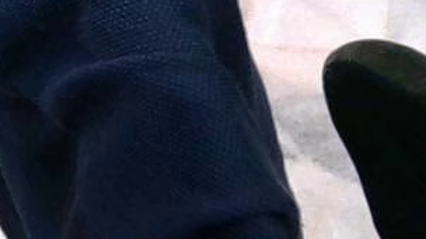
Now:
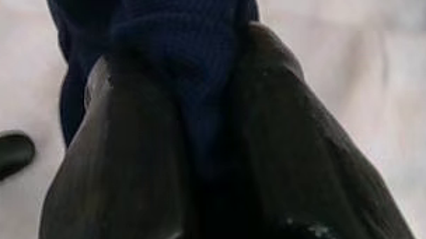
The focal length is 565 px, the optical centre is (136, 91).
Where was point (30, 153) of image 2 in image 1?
hidden
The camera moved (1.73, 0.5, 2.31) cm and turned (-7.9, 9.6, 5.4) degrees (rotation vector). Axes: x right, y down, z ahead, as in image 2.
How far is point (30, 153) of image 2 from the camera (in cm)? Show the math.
Same point in image 1: hidden, so can't triangulate
Estimated depth ≈ 80.9 cm
